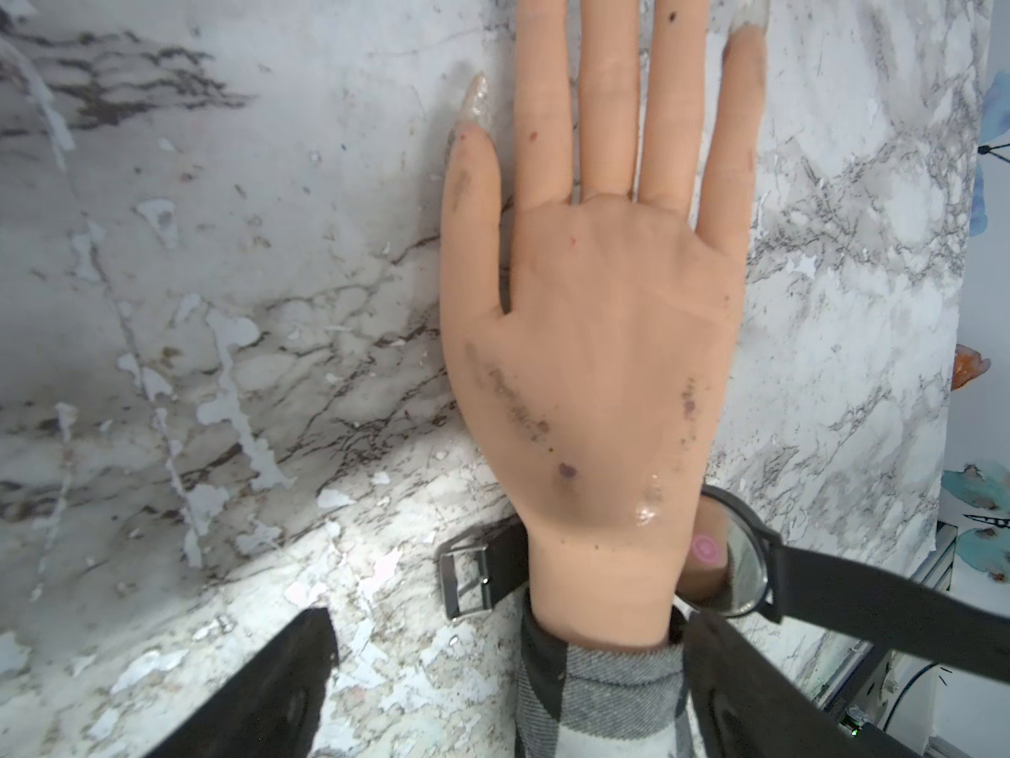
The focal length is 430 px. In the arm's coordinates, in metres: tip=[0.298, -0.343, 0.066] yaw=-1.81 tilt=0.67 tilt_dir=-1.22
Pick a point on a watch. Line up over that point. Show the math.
Watch: at (741, 565)
Going straight down, the gripper lands at: (419, 538)
Offset right in the picture ≈ 0.110 m
Offset up in the picture ≈ -0.021 m
Picture right, in the arm's axes = (cos(yaw), sin(yaw)) = (cos(-1.81), sin(-1.81)) = (-0.237, -0.972)
Picture up, in the arm's axes = (-sin(yaw), cos(yaw)) = (0.972, -0.237)
Move = offset right × picture right + offset up × picture up = 0.110 × (-0.237, -0.972) + (-0.021) × (0.972, -0.237) = (-0.046, -0.102) m
Goal = tip + move = (0.298, -0.343) + (-0.046, -0.102) = (0.252, -0.445) m
Distance to move = √((-0.046)² + (-0.102)²) = 0.112 m
Lined up before moving (within 0.02 m)? 0.112 ≥ 0.02, so no
